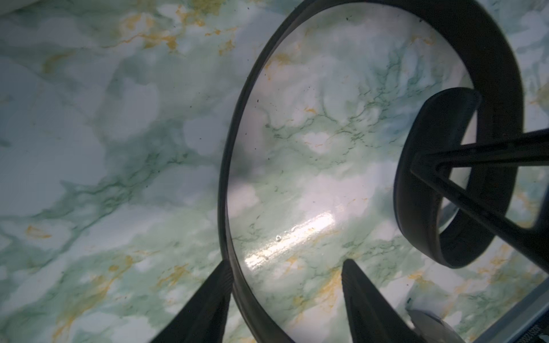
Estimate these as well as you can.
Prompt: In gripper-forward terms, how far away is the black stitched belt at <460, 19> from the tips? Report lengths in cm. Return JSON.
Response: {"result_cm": 14.5}

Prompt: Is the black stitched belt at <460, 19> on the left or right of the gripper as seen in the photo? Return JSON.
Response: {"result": "right"}

